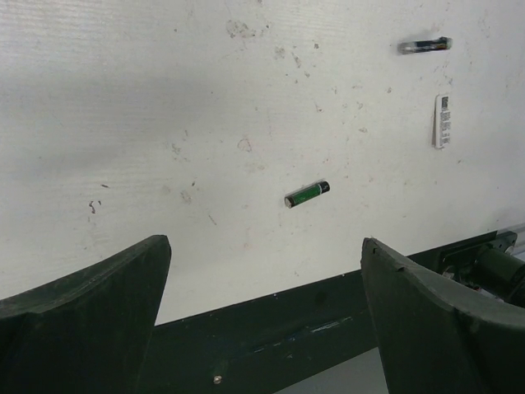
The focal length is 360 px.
If this photo were printed and then turned round through a half circle, which side would the small white barcoded tag at (442, 115) be on, right or left? -> Left
Viewing this photo on a small screen that starts at the top and scrolls down, which of the green battery at (318, 189) or the small white barcoded tag at (442, 115) comes into view first? -> The small white barcoded tag
With the camera's leftward direction counted as positive, is the sideways correction the gripper needs to line up with the small white barcoded tag at (442, 115) negative or positive? -> Negative
Should a hand pushing the green battery at (318, 189) toward the gripper rest on its left side, camera's view? -> No
